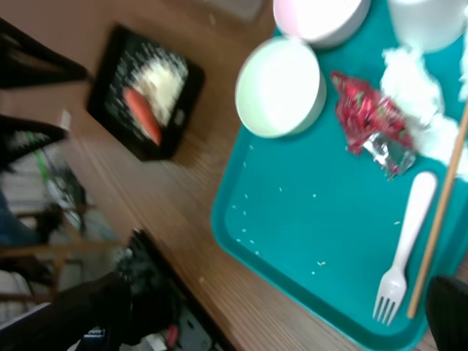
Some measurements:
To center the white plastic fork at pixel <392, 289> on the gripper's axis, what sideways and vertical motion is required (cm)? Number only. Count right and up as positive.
(11.6, -17.1)
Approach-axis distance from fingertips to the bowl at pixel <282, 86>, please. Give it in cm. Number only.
36.0
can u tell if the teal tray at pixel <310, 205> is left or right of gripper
right
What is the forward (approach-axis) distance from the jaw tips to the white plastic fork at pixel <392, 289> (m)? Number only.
0.175
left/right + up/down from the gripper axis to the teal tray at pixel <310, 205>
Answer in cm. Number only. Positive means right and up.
(3.8, -12.5)
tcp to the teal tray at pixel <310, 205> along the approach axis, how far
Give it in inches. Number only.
10.5
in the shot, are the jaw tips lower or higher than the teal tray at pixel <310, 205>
lower
